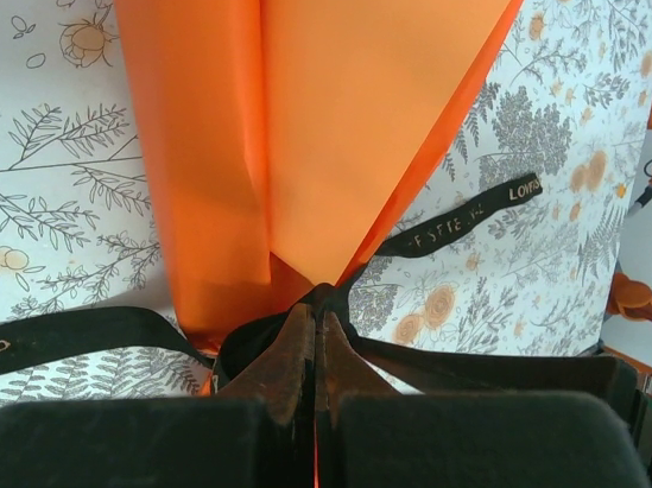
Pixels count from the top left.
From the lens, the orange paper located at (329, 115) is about 17 cm away.
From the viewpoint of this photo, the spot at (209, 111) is 17 cm away.
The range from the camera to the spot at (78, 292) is 22 cm.
